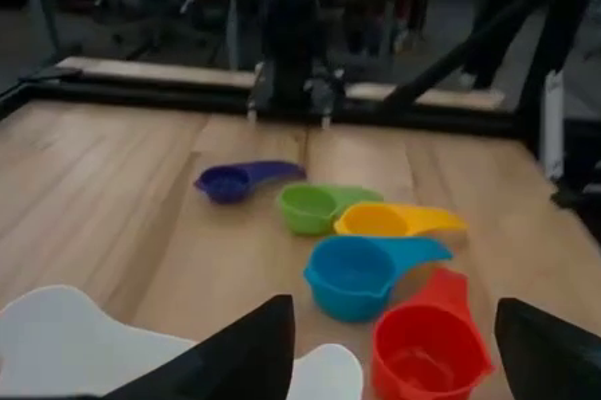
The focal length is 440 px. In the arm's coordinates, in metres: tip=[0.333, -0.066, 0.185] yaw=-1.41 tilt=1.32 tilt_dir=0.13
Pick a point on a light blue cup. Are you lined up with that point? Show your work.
Light blue cup: pixel (357, 266)
Spot straight below the gripper: below the picture
Offset right in the picture ≈ 0.000 m
Offset up in the picture ≈ 0.219 m
Picture right, in the arm's axes = (cos(yaw), sin(yaw)) = (cos(-1.41), sin(-1.41)) = (0.160, -0.987)
Picture up, in the arm's axes = (-sin(yaw), cos(yaw)) = (0.987, 0.160)
Move = offset right × picture right + offset up × picture up = 0.000 × (0.160, -0.987) + 0.219 × (0.987, 0.160) = (0.216, 0.035) m
Goal = tip + move = (0.333, -0.066) + (0.216, 0.035) = (0.549, -0.031) m
Length of the move = √(0.216² + 0.035²) = 0.219 m
Lined up (within 0.02 m)? 0.219 ≥ 0.02, so no
